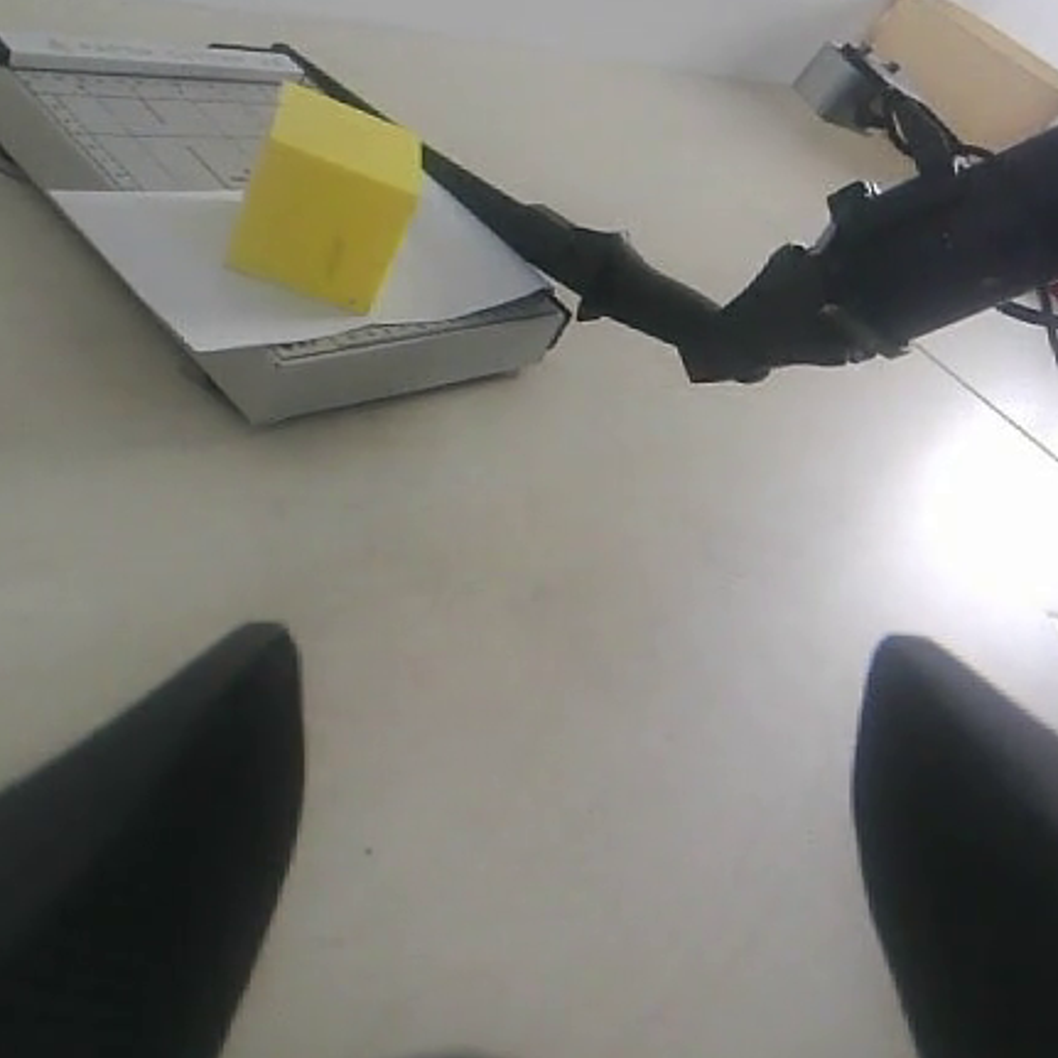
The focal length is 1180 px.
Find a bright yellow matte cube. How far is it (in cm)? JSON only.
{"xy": [339, 173], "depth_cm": 45.2}
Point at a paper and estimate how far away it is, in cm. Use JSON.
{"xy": [158, 236], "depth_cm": 46.9}
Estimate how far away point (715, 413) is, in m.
0.655
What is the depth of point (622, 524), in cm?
53.3
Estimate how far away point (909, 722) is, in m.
0.106
